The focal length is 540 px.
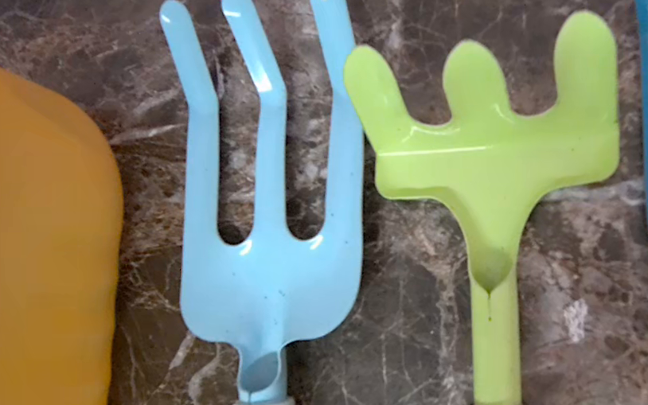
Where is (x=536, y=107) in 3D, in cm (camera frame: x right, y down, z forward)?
(6.3, -2.7, 15.1)

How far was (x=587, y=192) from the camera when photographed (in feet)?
0.465

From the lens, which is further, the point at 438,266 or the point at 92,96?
the point at 92,96

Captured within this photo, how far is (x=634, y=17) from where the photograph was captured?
0.141 meters

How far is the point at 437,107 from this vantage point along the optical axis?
6.53 inches

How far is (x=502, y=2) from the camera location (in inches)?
6.28

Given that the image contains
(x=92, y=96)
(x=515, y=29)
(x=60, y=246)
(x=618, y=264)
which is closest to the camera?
(x=618, y=264)

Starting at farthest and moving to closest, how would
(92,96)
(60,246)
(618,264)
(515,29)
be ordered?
1. (92,96)
2. (60,246)
3. (515,29)
4. (618,264)

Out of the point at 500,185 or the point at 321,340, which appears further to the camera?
the point at 321,340

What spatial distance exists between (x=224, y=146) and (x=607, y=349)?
13.9 cm

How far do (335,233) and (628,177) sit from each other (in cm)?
8.8

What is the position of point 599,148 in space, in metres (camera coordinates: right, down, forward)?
(0.076, -0.014, 0.135)

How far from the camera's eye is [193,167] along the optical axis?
0.197m

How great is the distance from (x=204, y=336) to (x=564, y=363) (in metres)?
0.110

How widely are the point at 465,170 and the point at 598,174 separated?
38 mm

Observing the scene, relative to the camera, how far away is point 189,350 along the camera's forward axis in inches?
7.76

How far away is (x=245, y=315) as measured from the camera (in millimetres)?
176

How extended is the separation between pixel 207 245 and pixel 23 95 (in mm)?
60

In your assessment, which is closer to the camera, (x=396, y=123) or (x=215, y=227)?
(x=396, y=123)

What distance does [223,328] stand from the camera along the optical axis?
0.588 feet

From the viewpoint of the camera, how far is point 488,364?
136mm

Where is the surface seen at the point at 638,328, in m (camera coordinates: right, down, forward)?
(0.086, 0.033, 0.131)

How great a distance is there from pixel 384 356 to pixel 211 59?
113mm
